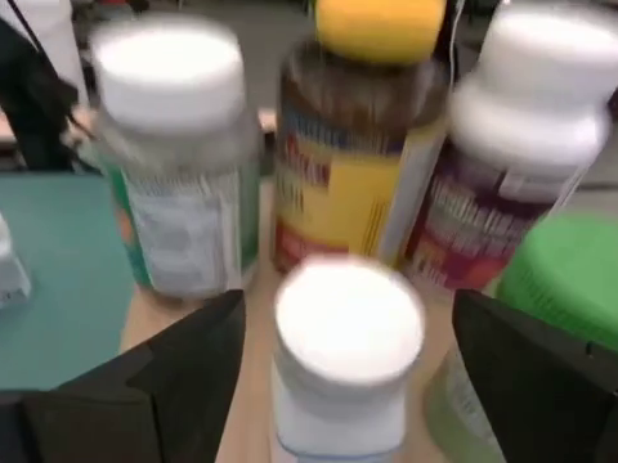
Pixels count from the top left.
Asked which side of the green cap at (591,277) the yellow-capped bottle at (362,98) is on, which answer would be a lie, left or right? Right
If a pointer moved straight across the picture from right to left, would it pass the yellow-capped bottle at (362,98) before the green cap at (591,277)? No
